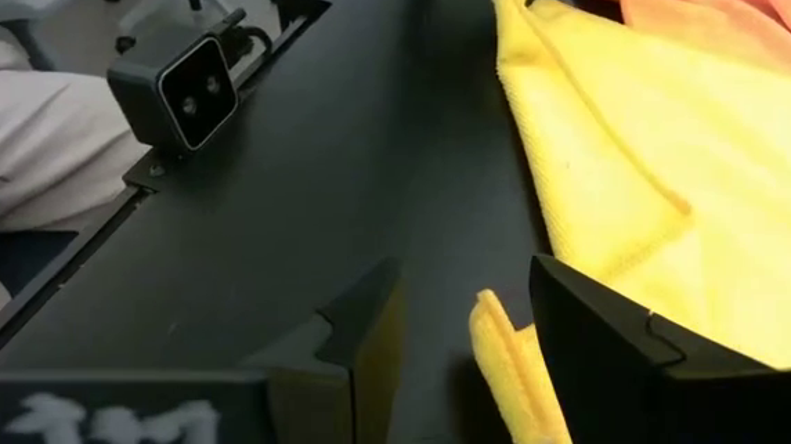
Say whether the yellow cloth at (696,151) is less than 50 cm from the pincer tips.
Options: No | Yes
Answer:
Yes
